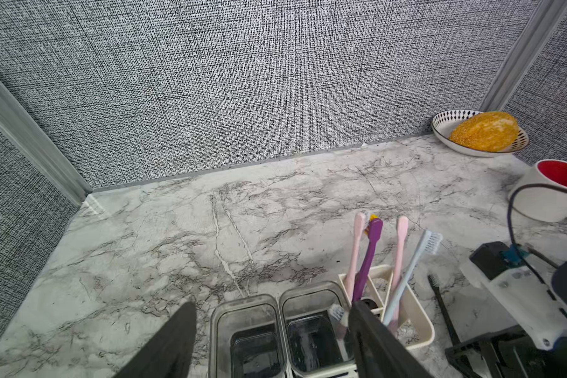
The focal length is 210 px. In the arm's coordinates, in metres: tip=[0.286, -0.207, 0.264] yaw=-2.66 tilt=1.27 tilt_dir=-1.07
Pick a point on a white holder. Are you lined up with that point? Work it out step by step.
White holder: pixel (423, 326)
Spot straight below the gripper: below the image
Offset right in the image ≈ 0.154 m
Offset up in the image ≈ 0.036 m
Image right, in the arm's axes = (cos(yaw), sin(yaw)) = (cos(-2.66), sin(-2.66)) = (-0.886, -0.463)
Image up, in the arm's axes = (-sin(yaw), cos(yaw)) = (0.463, -0.886)
Move = offset right × image right + offset up × image up = 0.154 × (-0.886, -0.463) + 0.036 × (0.463, -0.886) = (-0.120, -0.103) m
New position = tip + move = (0.286, -0.207) + (-0.120, -0.103) = (0.166, -0.310) m
Length of the move = √((-0.120)² + (-0.103)²) = 0.158 m
Lined up (within 0.02 m)? 0.158 ≥ 0.02, so no
